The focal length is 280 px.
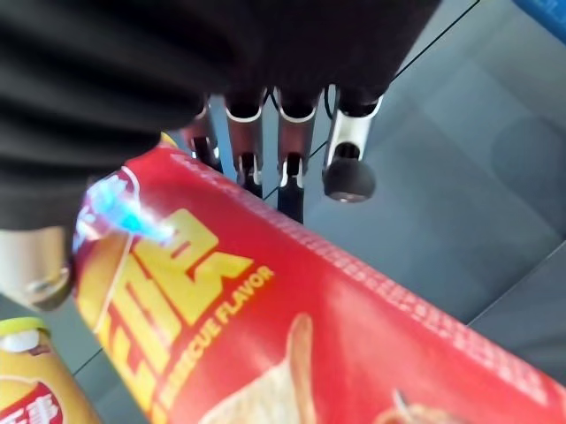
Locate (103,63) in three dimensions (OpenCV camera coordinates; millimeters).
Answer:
(-27, -27, 46)

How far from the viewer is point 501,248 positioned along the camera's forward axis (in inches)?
14.15

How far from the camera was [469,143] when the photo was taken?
0.369 m

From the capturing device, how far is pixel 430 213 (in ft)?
1.223

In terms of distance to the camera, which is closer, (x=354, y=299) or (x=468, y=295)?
(x=354, y=299)

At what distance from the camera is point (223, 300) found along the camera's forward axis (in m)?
0.068

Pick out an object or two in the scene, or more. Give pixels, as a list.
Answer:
- red chip can (266, 345)

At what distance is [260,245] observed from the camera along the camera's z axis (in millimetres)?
75

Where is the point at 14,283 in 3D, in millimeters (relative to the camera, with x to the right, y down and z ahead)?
(-68, 15, 75)

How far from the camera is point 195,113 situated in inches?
2.55

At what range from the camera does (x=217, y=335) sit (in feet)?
0.210

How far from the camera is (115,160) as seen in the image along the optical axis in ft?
0.200

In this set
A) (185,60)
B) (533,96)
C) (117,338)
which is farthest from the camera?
(533,96)

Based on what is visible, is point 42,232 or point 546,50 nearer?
point 42,232

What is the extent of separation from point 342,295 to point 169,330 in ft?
0.140
